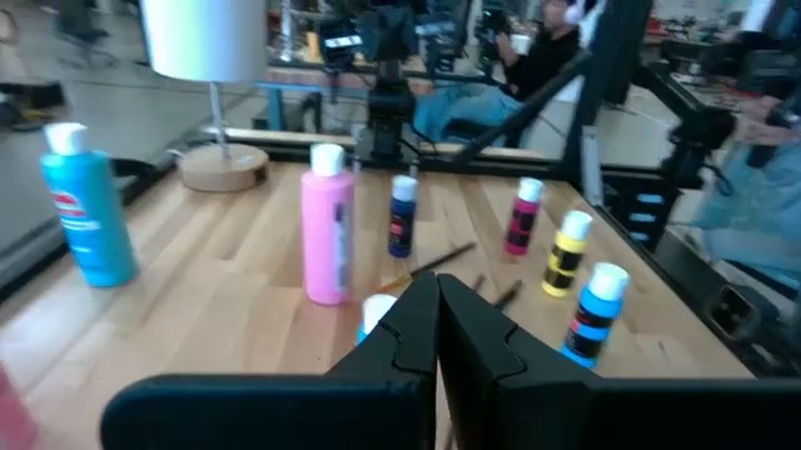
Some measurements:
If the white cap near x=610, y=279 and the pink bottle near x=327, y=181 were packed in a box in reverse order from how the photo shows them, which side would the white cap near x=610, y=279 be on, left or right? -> left
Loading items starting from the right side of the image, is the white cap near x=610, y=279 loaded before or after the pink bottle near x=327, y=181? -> before
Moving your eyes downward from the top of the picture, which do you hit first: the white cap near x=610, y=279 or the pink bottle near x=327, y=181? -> the pink bottle
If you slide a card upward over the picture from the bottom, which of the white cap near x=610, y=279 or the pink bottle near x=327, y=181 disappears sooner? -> the white cap
